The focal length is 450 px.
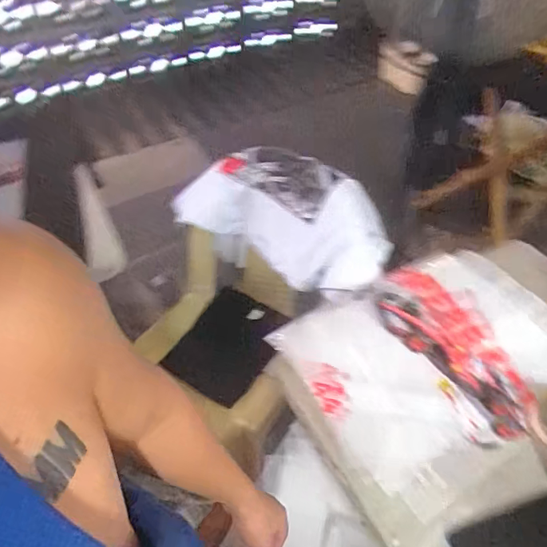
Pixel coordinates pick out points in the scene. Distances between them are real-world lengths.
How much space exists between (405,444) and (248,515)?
0.259 meters

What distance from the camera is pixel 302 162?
1.051 metres

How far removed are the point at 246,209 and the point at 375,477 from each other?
2.292ft

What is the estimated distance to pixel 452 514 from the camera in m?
0.625

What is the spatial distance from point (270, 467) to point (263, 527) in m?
0.283

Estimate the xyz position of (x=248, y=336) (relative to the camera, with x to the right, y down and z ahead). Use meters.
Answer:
(-0.072, 0.178, 1.268)

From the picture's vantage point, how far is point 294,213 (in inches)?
42.09

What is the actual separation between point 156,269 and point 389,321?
1.438m

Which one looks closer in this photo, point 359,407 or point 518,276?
point 359,407

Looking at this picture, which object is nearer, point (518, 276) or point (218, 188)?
point (518, 276)

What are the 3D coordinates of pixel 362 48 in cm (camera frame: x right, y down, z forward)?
(14.3, -36.2, 72.7)

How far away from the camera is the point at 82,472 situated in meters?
0.233

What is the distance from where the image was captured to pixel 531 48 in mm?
1573

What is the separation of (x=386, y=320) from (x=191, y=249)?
61.3 centimetres

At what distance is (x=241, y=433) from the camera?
1.024m

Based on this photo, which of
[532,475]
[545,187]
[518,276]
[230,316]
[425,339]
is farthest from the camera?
[545,187]

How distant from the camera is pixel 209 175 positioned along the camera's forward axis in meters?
1.123

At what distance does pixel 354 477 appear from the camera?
25.51 inches

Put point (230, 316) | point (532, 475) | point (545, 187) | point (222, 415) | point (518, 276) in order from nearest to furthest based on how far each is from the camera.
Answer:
point (532, 475) → point (518, 276) → point (222, 415) → point (230, 316) → point (545, 187)

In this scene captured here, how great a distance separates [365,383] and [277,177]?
0.552 m

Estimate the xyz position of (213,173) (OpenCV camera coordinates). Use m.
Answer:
(-0.148, -0.246, 1.115)

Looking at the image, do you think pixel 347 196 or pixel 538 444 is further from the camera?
pixel 347 196

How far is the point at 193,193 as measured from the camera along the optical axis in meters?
1.156
